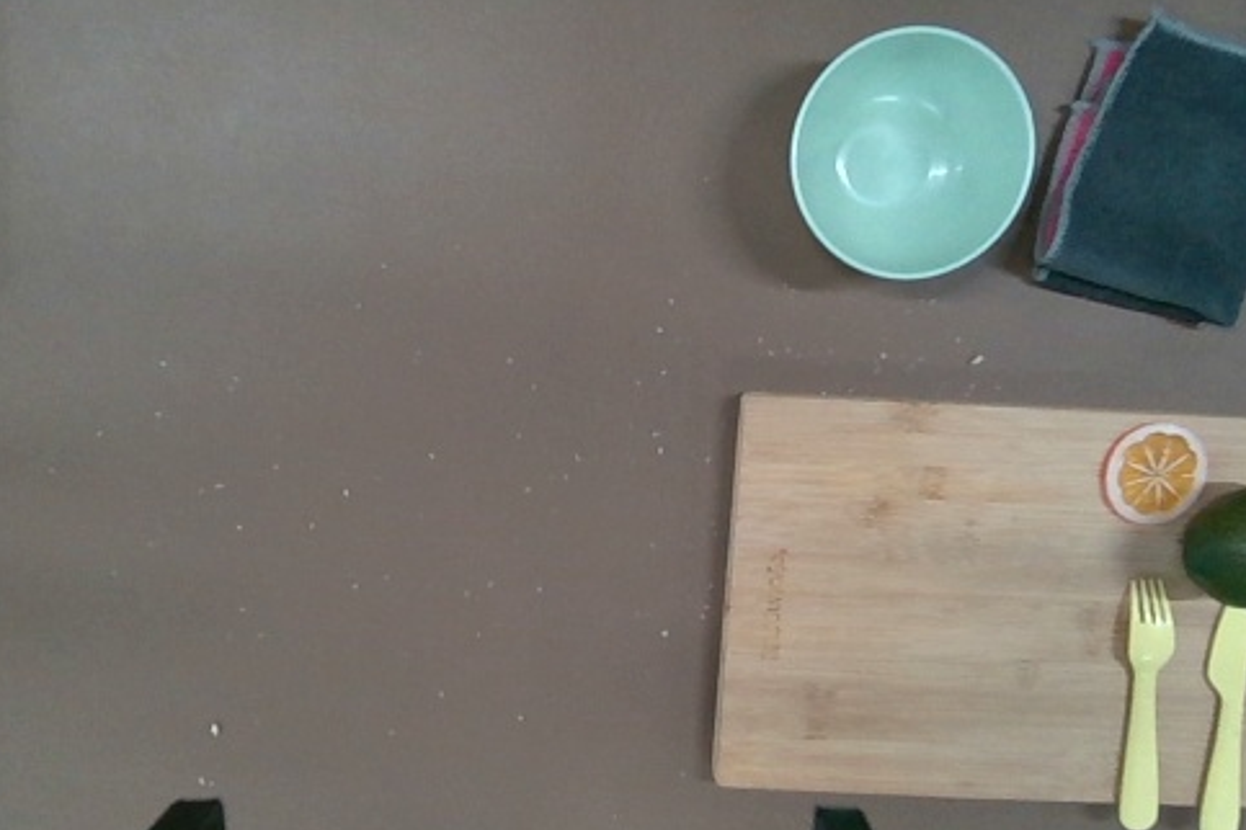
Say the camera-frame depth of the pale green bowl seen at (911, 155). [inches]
approx. 20.5 inches
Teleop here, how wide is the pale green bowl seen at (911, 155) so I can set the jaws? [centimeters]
approx. 11.6 centimeters
